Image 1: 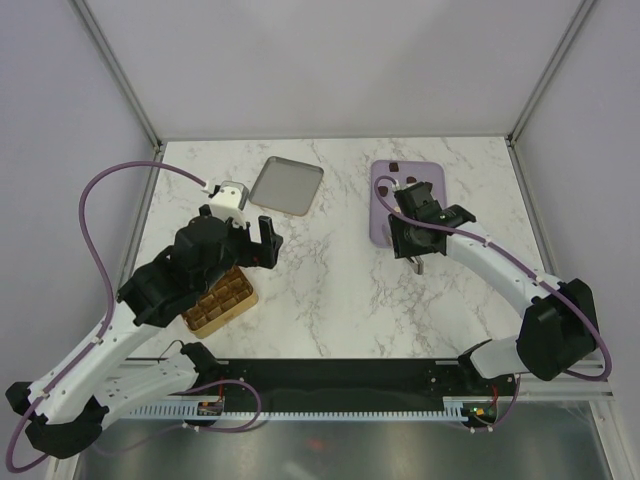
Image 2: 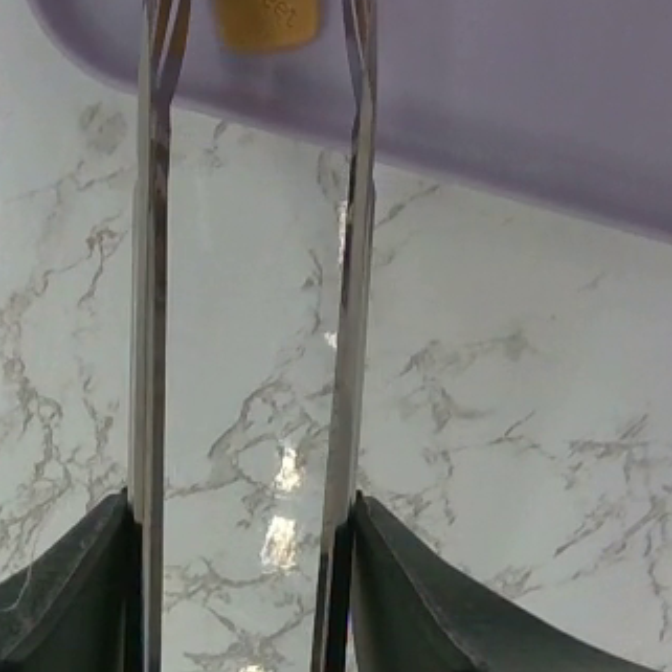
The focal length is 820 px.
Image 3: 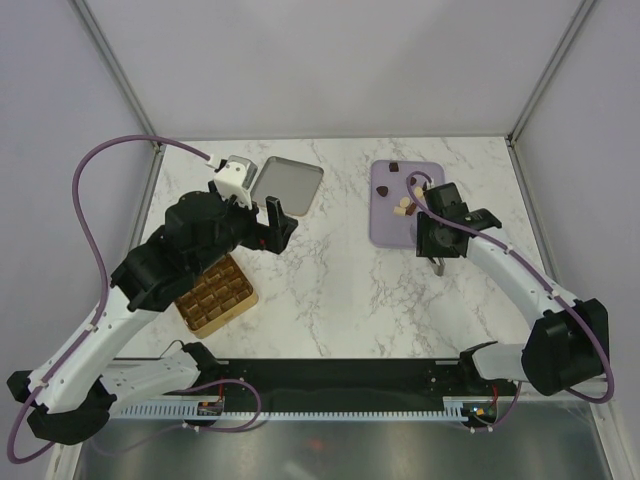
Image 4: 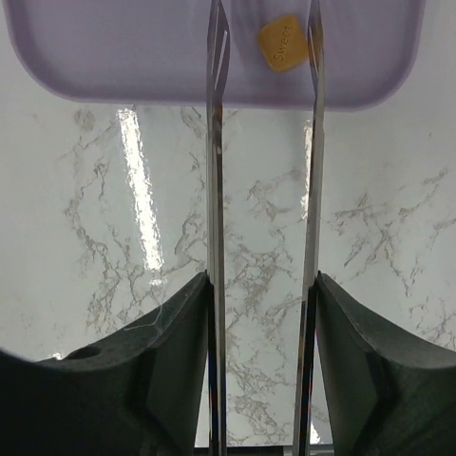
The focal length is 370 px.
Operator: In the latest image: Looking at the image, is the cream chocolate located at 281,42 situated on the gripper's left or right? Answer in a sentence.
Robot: In the photo, the cream chocolate located at 281,42 is found to the right of the gripper.
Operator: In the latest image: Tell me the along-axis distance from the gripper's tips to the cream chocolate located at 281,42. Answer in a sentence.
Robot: The remaining forward travel before the fingers are even with the cream chocolate located at 281,42 is 12.7 cm.
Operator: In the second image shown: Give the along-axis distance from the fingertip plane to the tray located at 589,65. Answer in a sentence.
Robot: The along-axis distance from the fingertips to the tray located at 589,65 works out to 12.4 cm.
